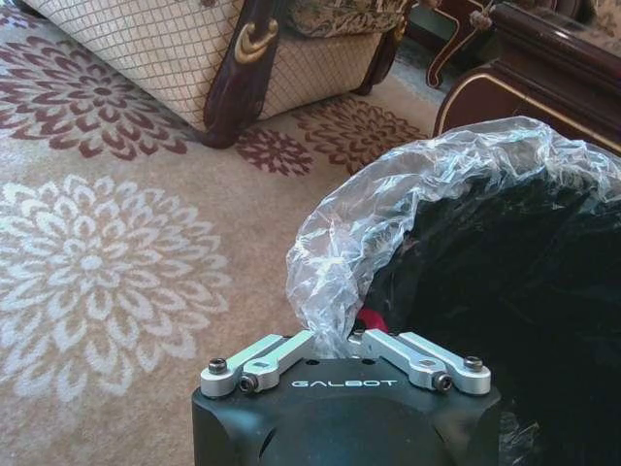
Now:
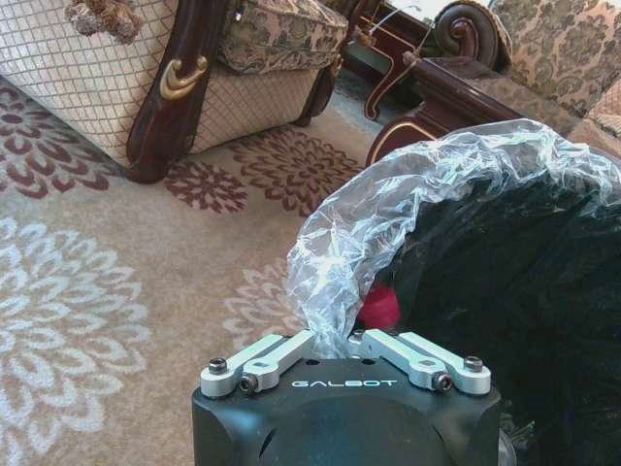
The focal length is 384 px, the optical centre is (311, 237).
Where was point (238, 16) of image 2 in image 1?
out of view
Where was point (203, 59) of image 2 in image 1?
[274, 22]
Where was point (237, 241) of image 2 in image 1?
[304, 202]
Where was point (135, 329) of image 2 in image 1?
[217, 276]
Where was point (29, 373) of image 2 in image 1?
[133, 306]
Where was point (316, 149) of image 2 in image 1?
[378, 116]
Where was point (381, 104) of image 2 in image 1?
[444, 71]
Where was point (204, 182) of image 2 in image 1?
[271, 147]
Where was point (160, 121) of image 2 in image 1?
[234, 86]
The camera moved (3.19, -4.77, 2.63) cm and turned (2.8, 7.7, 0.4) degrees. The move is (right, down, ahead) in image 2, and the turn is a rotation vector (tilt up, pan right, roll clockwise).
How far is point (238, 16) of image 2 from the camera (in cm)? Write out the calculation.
Match in image 1: out of view, so can't triangulate
Depth ~ 80.6 cm
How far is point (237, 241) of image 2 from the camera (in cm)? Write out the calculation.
Match in image 1: (304, 202)
Lens distortion: small
With the camera's turn undone = (304, 202) rotated by (-2.8, -7.7, -0.4) degrees = (252, 221)
Disparity in y = 221 - 241 = -20 px
Pixels from centre = 221 - 237 = -16 px
Depth = (focal length * move down - pixels from centre * move ahead) / disparity = (384 * (-4.77) - (-16) * 2.63) / (-20) = (-1831.68 - (-42.08)) / (-20) = -1789.6 / (-20) = 89.5 cm
